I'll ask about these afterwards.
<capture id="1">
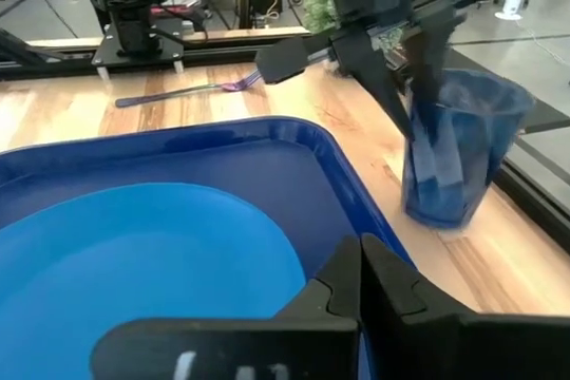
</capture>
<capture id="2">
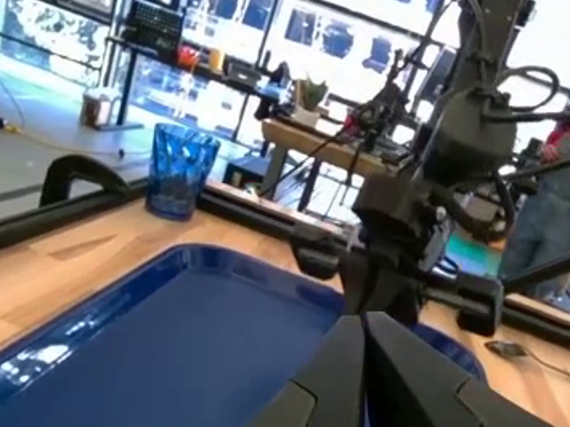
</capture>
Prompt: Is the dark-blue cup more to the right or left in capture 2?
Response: Left

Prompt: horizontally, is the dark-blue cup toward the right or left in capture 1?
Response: Right

